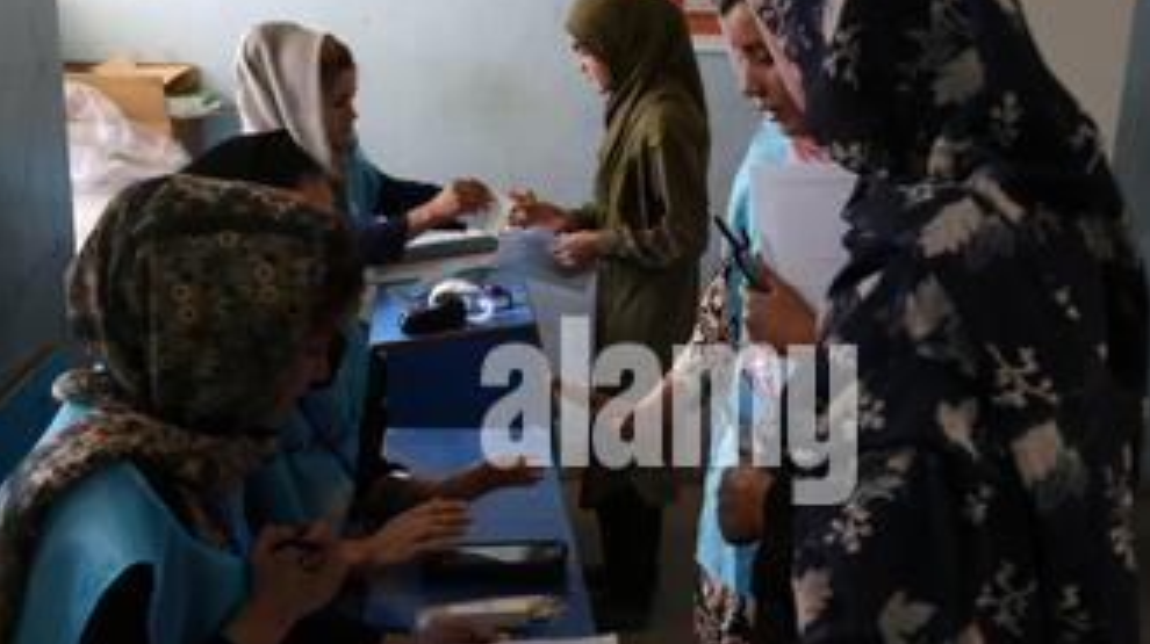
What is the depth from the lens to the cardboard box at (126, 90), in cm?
334.4
